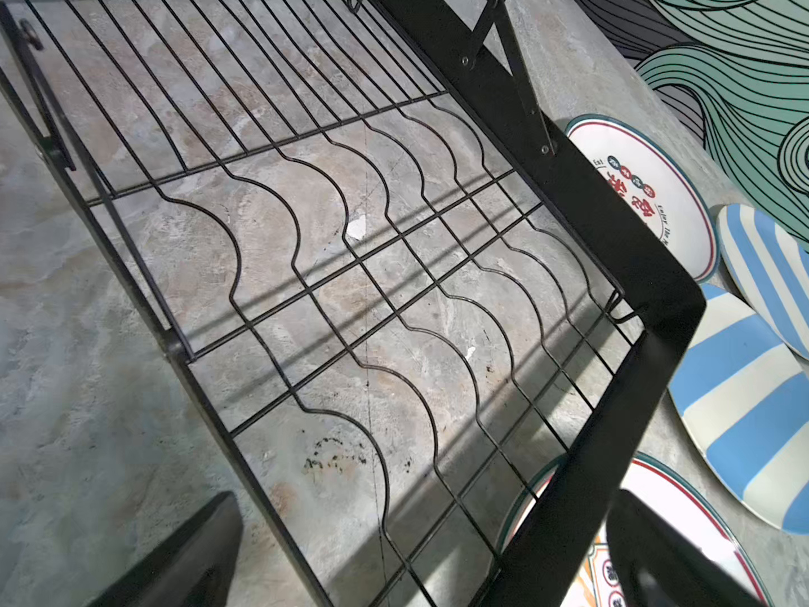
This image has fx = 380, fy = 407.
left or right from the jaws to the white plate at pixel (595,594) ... Right
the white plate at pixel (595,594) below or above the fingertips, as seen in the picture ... Below
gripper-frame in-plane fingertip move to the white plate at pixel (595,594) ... 96 millimeters right and 152 millimeters down
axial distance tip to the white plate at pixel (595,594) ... 54 millimeters
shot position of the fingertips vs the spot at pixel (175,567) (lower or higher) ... Higher
